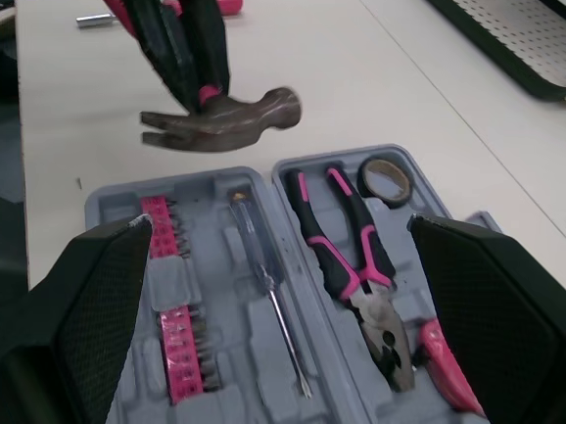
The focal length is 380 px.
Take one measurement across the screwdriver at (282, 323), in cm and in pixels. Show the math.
Real size ≈ 13.2 cm
Opposite edges: (239, 192), (307, 397)
Size in the image = sqrt((307 - 239)^2 + (397 - 192)^2) = 216 px
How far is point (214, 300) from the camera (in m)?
0.227
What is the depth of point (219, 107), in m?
0.173
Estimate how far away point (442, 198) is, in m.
0.306
